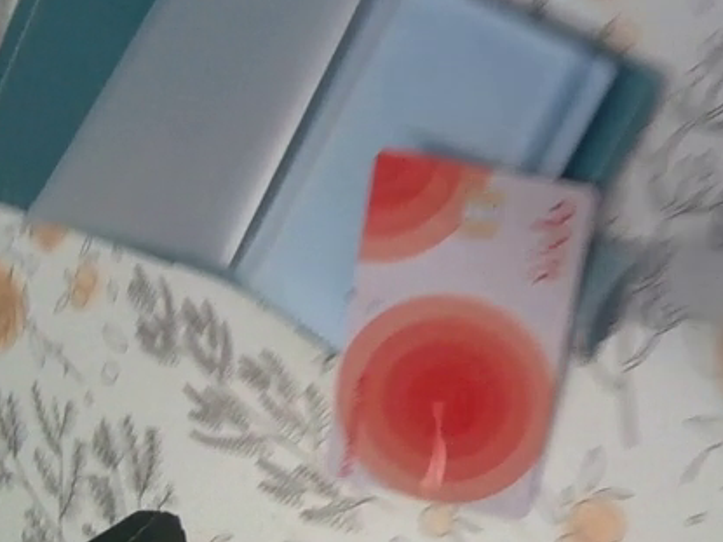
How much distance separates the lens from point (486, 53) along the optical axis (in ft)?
0.602

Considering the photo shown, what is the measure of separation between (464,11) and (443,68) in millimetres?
15

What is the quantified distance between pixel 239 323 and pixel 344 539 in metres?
0.070

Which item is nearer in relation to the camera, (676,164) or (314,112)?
(676,164)

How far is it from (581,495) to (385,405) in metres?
0.054

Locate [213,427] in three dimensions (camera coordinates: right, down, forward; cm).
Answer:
(-4.4, 4.7, 23.1)

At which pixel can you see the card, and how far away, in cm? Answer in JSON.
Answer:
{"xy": [462, 328], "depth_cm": 18.1}

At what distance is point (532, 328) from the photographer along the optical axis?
0.587 ft

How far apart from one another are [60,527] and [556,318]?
0.589 ft

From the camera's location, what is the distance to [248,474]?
0.224m

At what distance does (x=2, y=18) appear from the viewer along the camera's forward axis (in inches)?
11.02

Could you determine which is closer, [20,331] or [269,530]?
[269,530]

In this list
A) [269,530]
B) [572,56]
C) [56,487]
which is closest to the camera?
[572,56]

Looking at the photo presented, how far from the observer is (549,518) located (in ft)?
0.602

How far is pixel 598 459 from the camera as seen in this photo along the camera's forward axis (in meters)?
0.179

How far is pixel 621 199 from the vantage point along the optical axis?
0.180m

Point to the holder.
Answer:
(218, 84)

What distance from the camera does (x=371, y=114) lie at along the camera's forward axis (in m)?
0.198

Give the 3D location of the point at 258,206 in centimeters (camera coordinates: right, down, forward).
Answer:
(-2.8, -1.8, 21.7)
